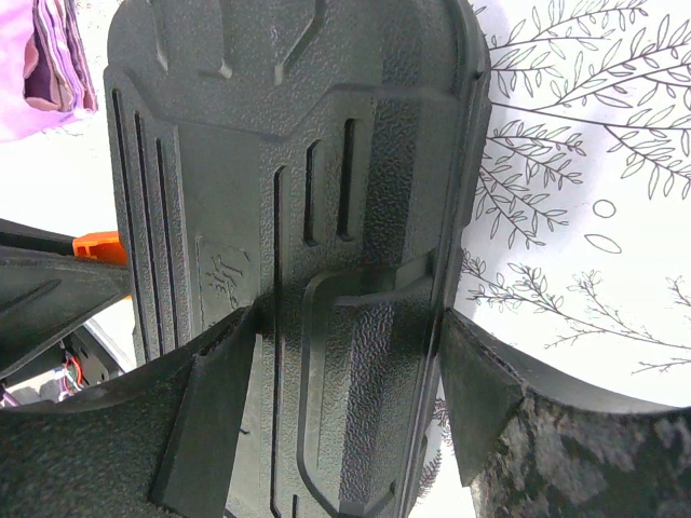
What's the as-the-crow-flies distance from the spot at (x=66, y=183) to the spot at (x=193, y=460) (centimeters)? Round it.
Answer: The distance is about 33 cm.
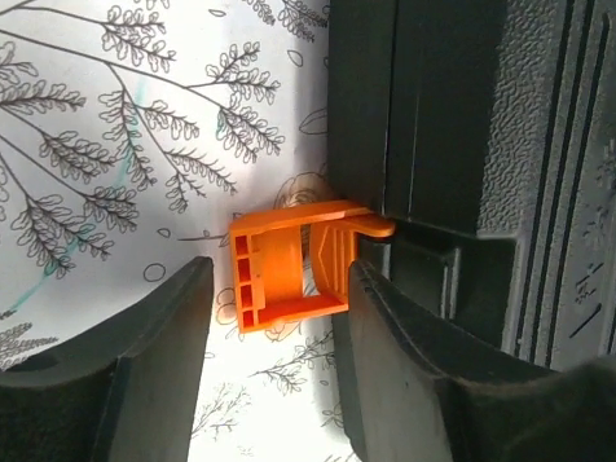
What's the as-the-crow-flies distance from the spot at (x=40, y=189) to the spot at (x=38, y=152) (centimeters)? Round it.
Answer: The distance is about 1 cm.
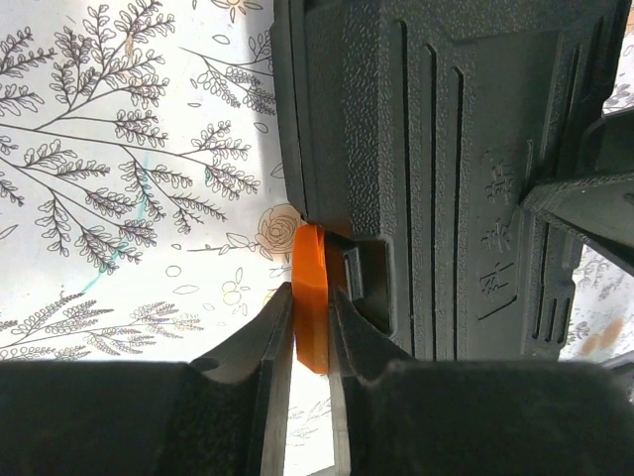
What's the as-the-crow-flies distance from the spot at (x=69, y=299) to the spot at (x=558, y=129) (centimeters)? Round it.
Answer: The distance is about 21 cm.
